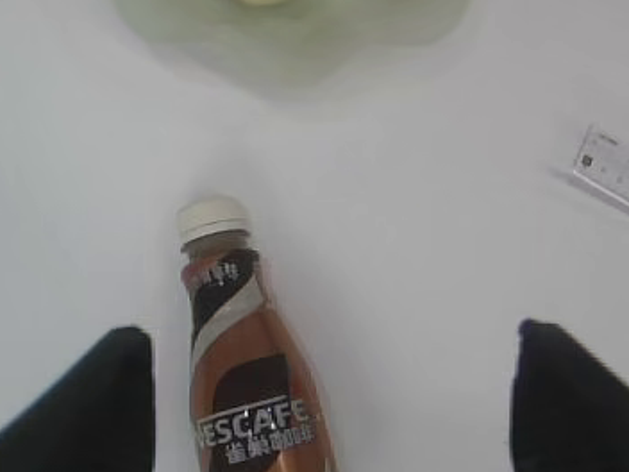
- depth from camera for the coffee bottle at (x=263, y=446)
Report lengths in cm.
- About 37.6 cm.
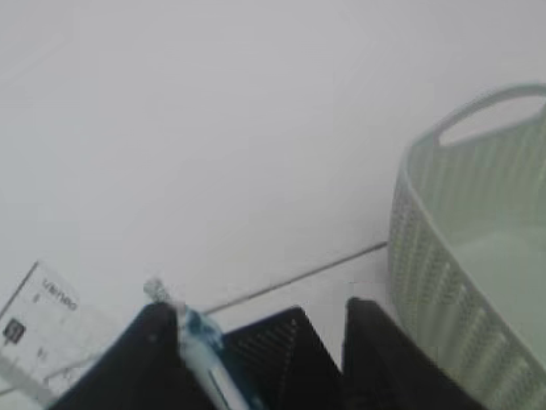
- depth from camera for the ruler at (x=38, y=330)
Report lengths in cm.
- About 17.0 cm.
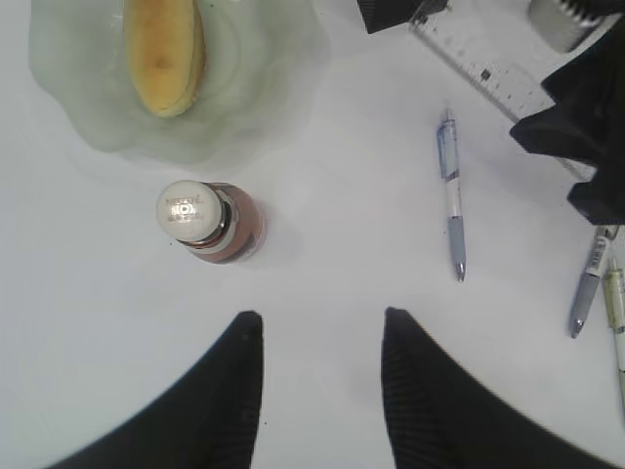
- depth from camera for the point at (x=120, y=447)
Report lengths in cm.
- About 6.6 cm.
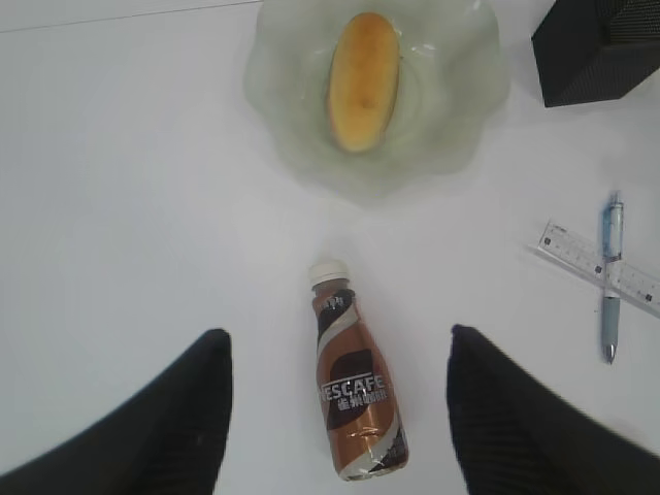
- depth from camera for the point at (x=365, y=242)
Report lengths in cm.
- About 45.2 cm.
